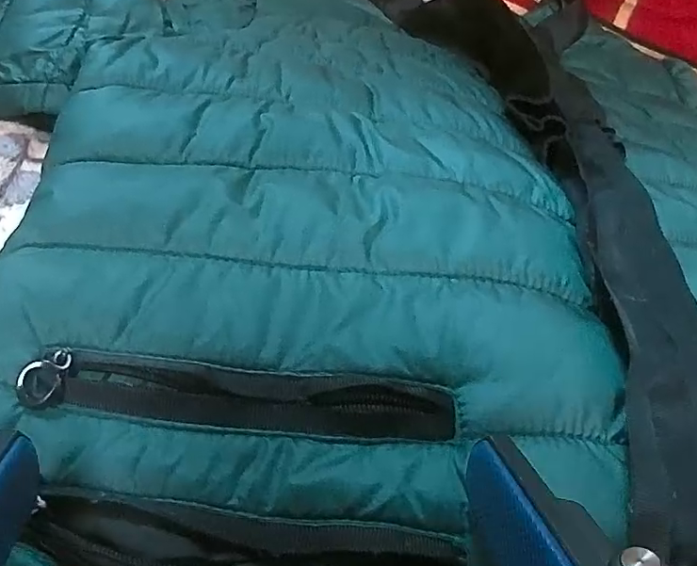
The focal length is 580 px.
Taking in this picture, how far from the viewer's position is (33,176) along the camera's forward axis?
0.237 metres

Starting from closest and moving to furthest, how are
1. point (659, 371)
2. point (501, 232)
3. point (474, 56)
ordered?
point (659, 371)
point (501, 232)
point (474, 56)

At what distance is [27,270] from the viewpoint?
16.2 cm

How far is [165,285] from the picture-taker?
0.543ft

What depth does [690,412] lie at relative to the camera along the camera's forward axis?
0.514 ft

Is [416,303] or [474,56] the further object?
[474,56]

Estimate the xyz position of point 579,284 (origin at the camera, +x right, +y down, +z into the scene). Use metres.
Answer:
(0.079, 0.000, 0.187)

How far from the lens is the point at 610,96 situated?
35.5 centimetres

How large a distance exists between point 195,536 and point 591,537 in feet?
0.281

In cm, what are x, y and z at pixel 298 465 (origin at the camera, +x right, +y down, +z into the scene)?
(-1.1, 4.4, 13.7)

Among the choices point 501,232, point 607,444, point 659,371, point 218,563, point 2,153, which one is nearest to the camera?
point 218,563

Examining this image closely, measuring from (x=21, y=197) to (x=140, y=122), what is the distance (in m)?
0.069

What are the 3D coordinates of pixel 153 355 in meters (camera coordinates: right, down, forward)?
(-0.053, 0.020, 0.150)

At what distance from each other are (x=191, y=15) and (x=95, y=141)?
17.6 cm

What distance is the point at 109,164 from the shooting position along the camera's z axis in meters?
0.199

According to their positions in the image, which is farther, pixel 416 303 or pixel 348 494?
pixel 416 303

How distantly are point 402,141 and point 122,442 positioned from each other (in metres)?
0.157

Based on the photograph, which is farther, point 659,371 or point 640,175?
point 640,175

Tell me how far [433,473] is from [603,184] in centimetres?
15.7

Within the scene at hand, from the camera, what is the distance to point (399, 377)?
15.4cm

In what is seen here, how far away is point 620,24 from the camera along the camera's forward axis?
0.429 m

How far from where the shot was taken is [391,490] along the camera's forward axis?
133mm

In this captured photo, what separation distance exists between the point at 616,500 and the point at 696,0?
0.496 m
